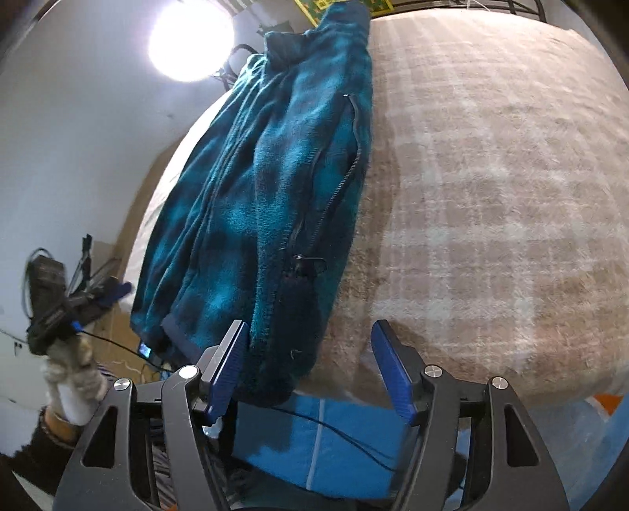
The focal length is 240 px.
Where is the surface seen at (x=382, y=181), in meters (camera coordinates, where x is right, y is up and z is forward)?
(0.047, 0.051, 0.147)

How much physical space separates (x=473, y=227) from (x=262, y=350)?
0.13 meters

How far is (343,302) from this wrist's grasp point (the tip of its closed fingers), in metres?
0.02

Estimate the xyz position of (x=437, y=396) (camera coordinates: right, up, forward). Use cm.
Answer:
(4.0, -4.3, 6.0)

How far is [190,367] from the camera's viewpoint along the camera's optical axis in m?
0.07

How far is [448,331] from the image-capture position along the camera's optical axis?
9.8 cm

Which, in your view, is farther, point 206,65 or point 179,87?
point 179,87

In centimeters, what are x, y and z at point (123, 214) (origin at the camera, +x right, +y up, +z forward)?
(-183.8, 45.0, 179.8)

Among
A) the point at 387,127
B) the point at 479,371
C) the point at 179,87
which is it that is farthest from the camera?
the point at 179,87

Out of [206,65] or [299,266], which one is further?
[206,65]

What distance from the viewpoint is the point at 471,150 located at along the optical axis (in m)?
0.12

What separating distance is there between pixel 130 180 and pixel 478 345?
268.9 centimetres

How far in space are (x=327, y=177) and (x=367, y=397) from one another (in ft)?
0.40

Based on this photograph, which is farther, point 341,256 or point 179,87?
point 179,87

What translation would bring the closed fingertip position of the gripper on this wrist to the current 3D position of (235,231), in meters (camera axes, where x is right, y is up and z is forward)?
(-0.052, 0.056, 0.027)

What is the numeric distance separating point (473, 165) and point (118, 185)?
2632 millimetres

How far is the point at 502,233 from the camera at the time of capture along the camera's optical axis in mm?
97

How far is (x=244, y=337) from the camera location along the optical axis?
4.24 inches

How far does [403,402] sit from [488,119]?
186 millimetres

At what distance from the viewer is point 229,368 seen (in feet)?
0.28

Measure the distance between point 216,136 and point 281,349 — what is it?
263mm

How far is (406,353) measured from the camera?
8.4cm

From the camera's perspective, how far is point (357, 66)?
175 millimetres

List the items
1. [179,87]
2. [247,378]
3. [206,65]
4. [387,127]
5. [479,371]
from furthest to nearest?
[179,87]
[206,65]
[387,127]
[247,378]
[479,371]

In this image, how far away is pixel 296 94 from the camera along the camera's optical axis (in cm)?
19.5

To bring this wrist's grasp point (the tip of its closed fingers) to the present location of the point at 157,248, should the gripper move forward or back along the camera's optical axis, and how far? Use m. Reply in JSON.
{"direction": "forward", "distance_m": 0.093}

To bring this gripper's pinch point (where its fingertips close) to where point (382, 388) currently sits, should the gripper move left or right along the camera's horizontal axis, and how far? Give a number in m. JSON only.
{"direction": "right", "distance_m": 0.034}
